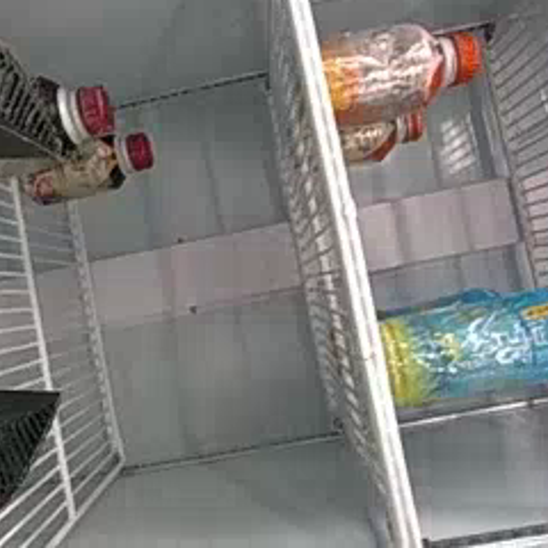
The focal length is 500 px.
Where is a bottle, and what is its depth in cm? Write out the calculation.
Pixel: (521, 339)
Edge pixels: (511, 295), (528, 385)
Size in pixels = sqrt((528 - 511)^2 + (385 - 295)^2) = 92 px
Physical size ≈ 6.5 cm
Distance from the camera = focal length * physical size / size in pixels = 500 * 6.5 / 92 = 35.3 cm
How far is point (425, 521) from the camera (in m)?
0.367
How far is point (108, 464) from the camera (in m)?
0.617
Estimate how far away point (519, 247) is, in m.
0.628
